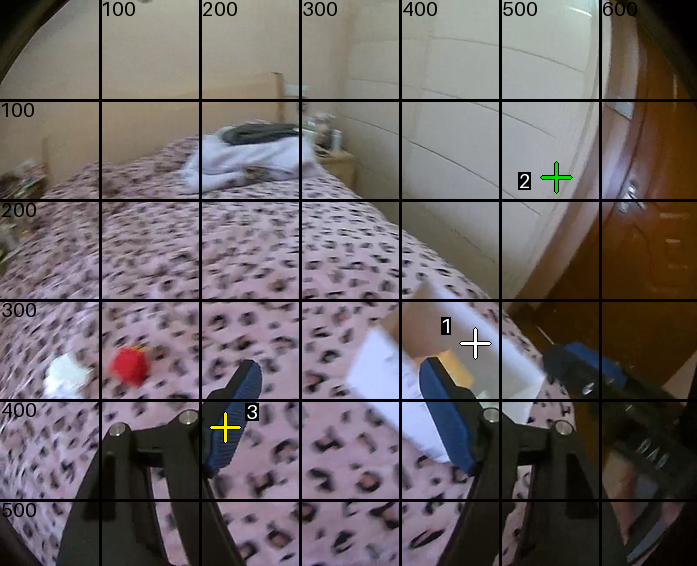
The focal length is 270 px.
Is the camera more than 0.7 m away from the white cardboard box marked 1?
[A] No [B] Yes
[A]

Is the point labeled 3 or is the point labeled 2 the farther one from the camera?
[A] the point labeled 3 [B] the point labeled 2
[B]

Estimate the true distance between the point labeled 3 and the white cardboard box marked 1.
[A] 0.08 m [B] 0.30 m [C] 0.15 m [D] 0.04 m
[B]

